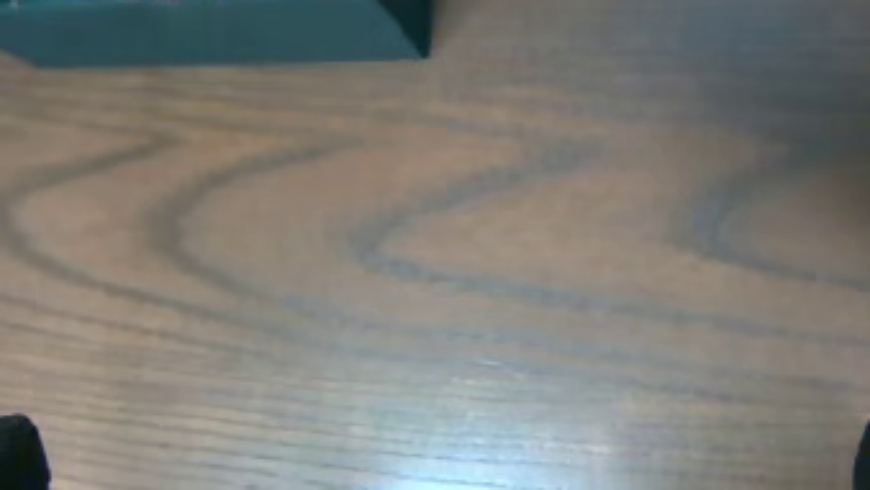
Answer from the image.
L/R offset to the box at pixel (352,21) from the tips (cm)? 3.7 to the left
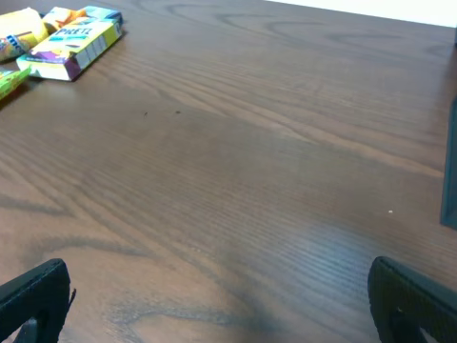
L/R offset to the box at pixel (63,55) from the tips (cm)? 20.2 to the left
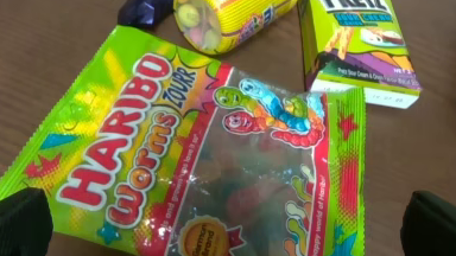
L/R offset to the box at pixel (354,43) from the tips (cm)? 9.6 to the right
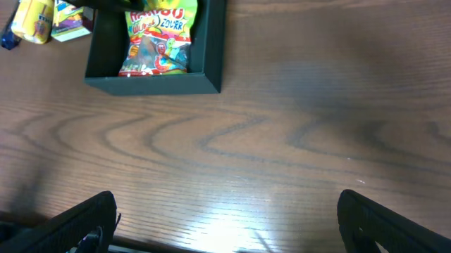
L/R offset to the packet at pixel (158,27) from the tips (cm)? 11.5 to the left
